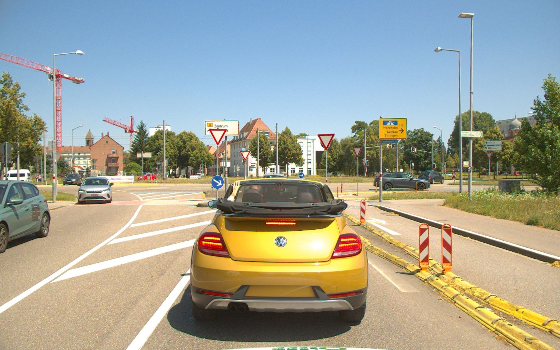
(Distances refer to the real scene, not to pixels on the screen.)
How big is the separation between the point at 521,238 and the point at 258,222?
8.36 metres

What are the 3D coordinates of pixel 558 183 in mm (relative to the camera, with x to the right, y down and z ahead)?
(14043, 555, 24190)

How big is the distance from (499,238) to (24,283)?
31.1 feet

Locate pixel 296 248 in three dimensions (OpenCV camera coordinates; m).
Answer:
(0.11, 0.67, 4.34)

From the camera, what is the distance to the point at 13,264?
8378 mm

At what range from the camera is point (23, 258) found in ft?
29.7

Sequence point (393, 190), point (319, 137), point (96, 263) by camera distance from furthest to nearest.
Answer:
point (393, 190)
point (319, 137)
point (96, 263)

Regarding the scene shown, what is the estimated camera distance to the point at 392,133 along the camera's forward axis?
2575 cm

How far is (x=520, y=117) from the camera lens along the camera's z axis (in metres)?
23.9

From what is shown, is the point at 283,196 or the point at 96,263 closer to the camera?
the point at 283,196

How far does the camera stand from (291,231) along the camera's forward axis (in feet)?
14.6

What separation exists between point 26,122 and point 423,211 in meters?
30.6

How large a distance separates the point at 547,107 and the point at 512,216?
38.4 ft

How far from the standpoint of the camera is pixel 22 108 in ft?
119

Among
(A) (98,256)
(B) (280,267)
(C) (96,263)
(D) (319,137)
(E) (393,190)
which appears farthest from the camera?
(E) (393,190)

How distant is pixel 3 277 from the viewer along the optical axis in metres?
7.31

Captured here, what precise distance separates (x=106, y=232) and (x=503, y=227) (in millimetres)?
10729

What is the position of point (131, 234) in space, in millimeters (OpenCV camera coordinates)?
(-3984, 1540, 12217)

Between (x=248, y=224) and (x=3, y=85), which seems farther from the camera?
(x=3, y=85)

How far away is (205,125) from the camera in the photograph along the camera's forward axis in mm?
25303

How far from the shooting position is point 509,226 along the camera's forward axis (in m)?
12.8

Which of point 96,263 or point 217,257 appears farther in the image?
point 96,263

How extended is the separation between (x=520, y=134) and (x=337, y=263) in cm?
2336
